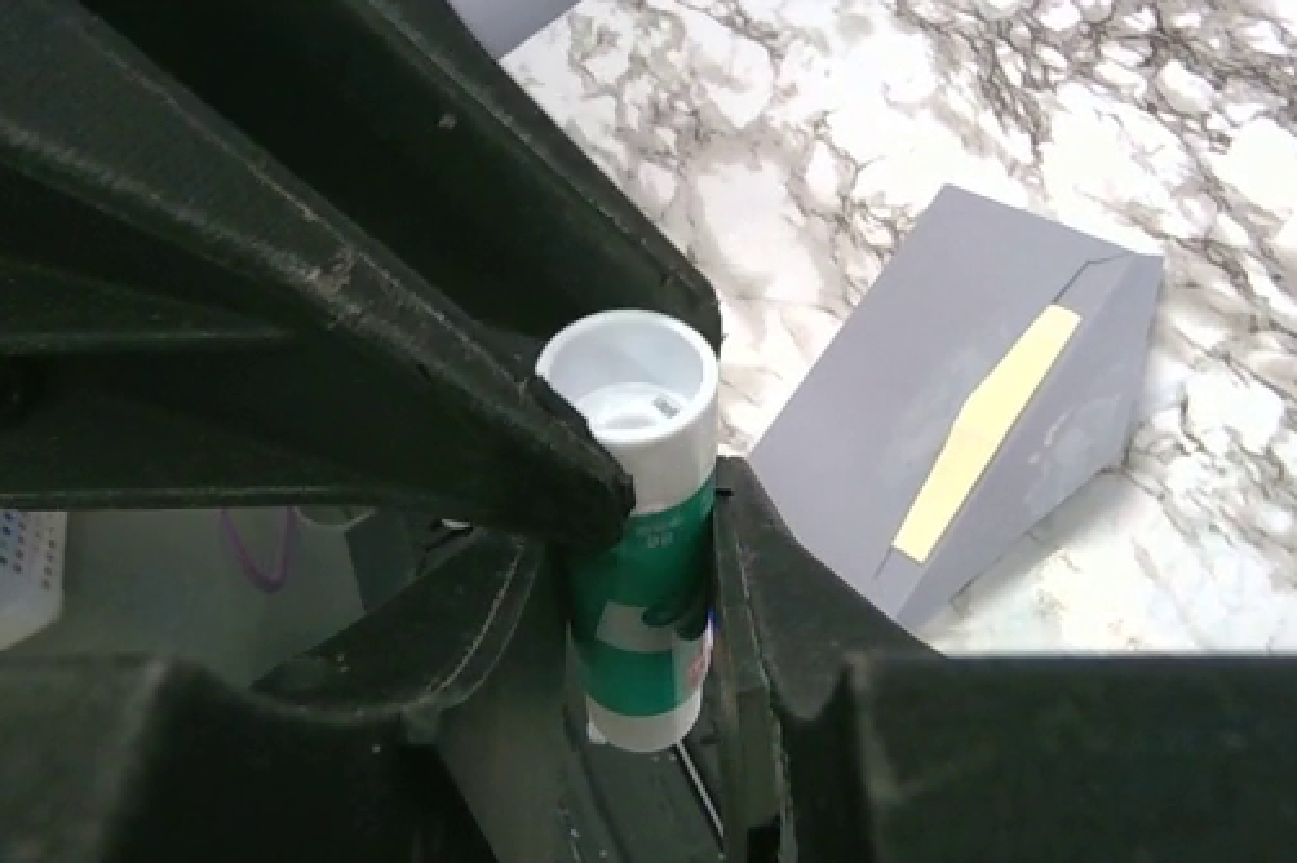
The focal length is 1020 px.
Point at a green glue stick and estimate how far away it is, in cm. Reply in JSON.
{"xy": [636, 368], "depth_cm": 11.2}
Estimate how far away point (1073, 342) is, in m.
0.49
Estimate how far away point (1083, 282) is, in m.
0.50
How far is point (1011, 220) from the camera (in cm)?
53.6
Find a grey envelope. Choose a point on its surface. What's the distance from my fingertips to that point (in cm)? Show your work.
Where the fingertips would meet: at (645, 481), depth ≈ 14.9 cm
Grey envelope: at (848, 456), depth ≈ 50.6 cm
Forward = object depth − fingertip depth = 50.6 − 14.9 = 35.7 cm
Right of the fingertips ≈ 8.7 cm
Down from the fingertips ≈ 3.5 cm
Straight-line distance = √(forward² + right² + down²) = √(35.7² + 8.7² + 3.5²) = 36.9 cm
